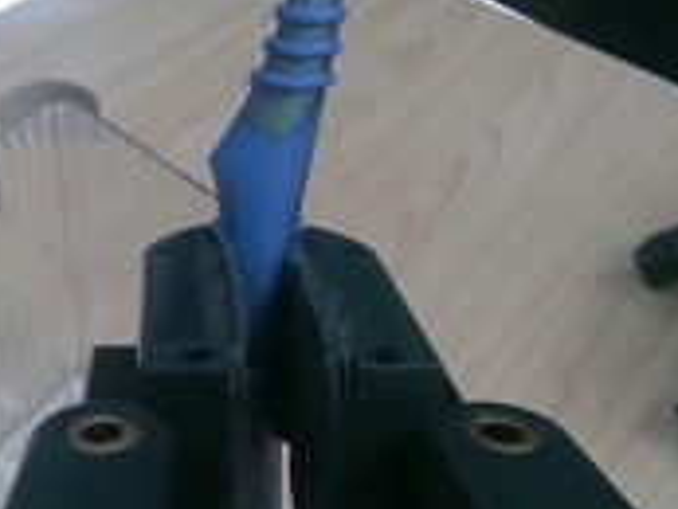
Measured from the camera, the slim toothbrush at pixel <264, 174> is 96 mm away.
Straight-line distance, the slim toothbrush at pixel <264, 174> to point <119, 52>: 376 mm.
The depth of point <448, 17> is 514 mm.
In the depth comparison of point <648, 119> and point <323, 307>, the closer one is point <323, 307>.
The estimated distance from point <323, 307> to point <84, 452> is 31 mm.
In this image, the depth of point <119, 52> is roughly 442 mm.
Depth comparison of point <84, 452> and point <382, 154>: the farther is point <382, 154>.
